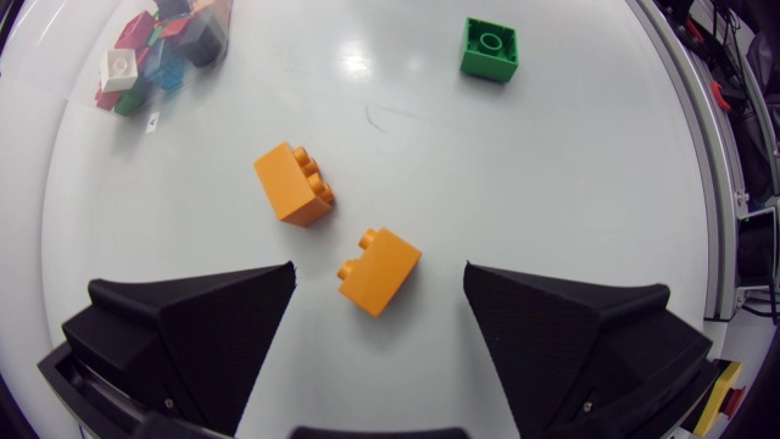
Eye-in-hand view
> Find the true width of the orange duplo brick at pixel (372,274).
around 1.7 cm
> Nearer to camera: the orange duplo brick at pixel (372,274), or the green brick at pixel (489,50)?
the orange duplo brick
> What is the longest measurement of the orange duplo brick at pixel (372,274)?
around 2.9 cm
